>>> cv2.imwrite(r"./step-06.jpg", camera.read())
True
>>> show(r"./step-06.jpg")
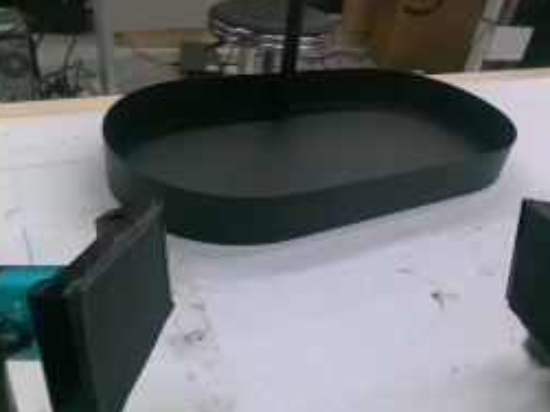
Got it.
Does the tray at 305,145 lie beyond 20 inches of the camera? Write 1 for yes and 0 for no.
0
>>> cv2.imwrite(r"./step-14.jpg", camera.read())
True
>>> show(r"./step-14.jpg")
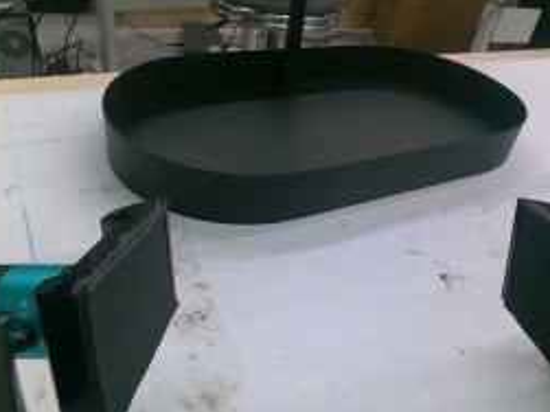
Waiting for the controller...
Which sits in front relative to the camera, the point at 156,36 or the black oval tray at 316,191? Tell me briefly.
the black oval tray at 316,191
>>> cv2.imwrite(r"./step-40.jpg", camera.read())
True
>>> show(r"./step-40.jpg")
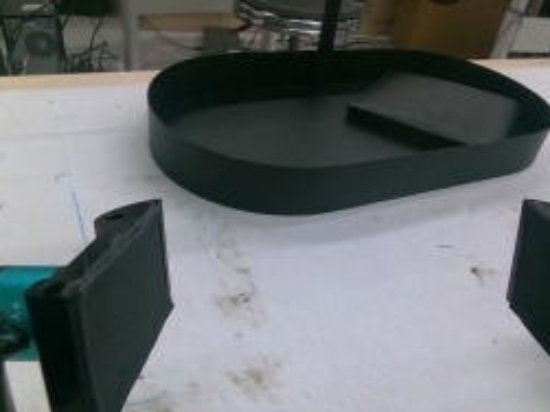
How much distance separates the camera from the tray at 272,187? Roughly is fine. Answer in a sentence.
That's 10 inches.
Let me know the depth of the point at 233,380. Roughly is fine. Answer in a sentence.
I'd say 7 inches.
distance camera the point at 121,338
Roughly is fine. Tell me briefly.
3 inches or so.
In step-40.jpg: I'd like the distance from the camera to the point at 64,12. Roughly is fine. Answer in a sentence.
The point at 64,12 sits about 97 inches away.
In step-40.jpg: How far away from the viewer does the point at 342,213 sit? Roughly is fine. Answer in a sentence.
Its depth is about 10 inches.
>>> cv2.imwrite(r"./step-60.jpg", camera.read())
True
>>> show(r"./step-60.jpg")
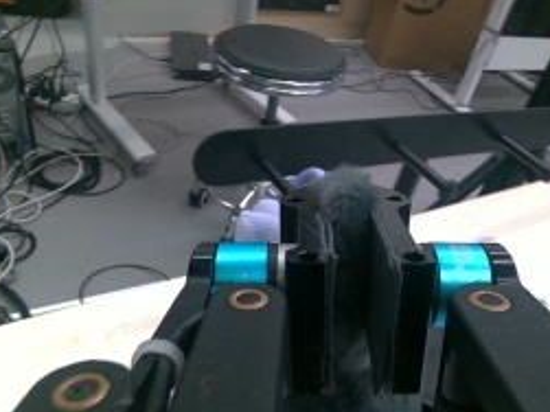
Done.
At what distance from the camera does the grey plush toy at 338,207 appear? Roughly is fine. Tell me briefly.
Approximately 4 inches.
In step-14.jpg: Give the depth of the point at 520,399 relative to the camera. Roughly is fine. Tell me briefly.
Depth: 7 inches.
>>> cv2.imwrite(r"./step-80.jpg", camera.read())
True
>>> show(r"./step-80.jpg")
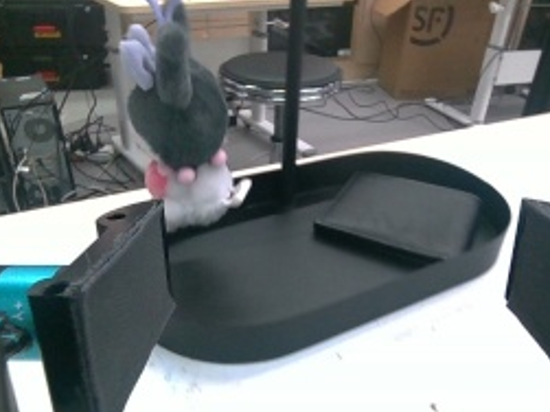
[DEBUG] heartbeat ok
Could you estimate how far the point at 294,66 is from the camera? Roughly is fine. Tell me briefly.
Approximately 13 inches.
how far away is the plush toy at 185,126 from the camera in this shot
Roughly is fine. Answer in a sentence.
That's 11 inches.
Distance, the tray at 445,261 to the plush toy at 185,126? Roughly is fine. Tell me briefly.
Estimated: 7 inches.
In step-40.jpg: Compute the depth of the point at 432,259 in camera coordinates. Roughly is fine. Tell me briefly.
Close to 9 inches.
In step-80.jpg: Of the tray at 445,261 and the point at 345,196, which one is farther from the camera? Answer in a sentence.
My answer is the point at 345,196.
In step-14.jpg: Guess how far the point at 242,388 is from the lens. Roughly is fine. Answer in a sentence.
I'd estimate 7 inches.
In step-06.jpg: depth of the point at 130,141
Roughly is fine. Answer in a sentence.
That's 12 inches.
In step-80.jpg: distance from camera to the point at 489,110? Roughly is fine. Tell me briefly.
About 100 inches from the camera.
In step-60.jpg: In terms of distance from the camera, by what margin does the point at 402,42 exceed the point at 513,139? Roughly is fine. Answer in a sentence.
The point at 402,42 is 89 inches farther back.
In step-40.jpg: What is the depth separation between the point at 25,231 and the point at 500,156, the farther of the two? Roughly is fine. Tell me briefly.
Looks like 3 inches.
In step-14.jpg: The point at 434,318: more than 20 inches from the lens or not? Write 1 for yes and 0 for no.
0
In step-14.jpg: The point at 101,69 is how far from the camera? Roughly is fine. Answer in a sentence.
The point at 101,69 sits about 70 inches away.
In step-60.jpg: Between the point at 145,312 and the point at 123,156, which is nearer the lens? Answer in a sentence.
The nearer one is the point at 145,312.
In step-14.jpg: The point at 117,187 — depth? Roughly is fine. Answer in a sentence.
That's 10 inches.
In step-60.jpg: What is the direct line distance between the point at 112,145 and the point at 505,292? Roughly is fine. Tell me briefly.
About 65 inches apart.
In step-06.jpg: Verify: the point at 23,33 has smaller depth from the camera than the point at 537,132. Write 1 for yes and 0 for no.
0
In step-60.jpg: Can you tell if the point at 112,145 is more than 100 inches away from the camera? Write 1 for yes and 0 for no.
0
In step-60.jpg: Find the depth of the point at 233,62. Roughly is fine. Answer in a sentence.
It's about 41 inches away.
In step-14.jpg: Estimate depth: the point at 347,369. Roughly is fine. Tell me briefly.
7 inches or so.
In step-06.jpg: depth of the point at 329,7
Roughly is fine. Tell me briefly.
Roughly 112 inches from the viewpoint.
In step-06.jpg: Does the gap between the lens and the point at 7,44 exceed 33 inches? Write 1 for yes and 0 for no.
1
